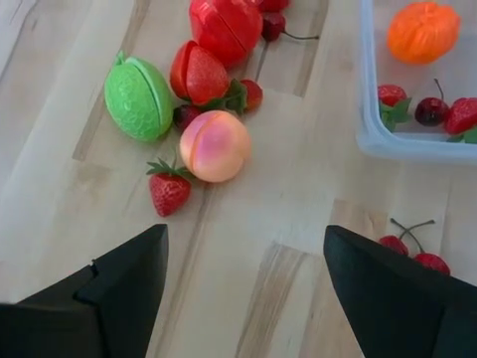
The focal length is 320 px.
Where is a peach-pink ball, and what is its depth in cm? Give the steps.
Pixel: (214, 139)
Opposite edges: (191, 171), (240, 122)
Apparent span = sqrt((240 - 191)^2 + (171 - 122)^2) = 69 px
Real span ≈ 5.1 cm
Distance = focal length * real span / apparent span = 320 * 5.1 / 69 = 23.7 cm
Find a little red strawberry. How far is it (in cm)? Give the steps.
Pixel: (253, 89)
Opposite edges: (250, 79), (255, 109)
Apparent span = sqrt((255 - 250)^2 + (109 - 79)^2) = 30 px
Real span ≈ 2.5 cm
Distance = focal length * real span / apparent span = 320 * 2.5 / 30 = 26.7 cm
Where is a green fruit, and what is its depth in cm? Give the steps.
Pixel: (139, 103)
Opposite edges: (105, 83), (172, 115)
Apparent span = sqrt((172 - 105)^2 + (115 - 83)^2) = 74 px
Real span ≈ 5.8 cm
Distance = focal length * real span / apparent span = 320 * 5.8 / 74 = 25.1 cm
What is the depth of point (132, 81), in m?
0.241
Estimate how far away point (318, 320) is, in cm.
23.8
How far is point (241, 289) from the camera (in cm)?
24.4
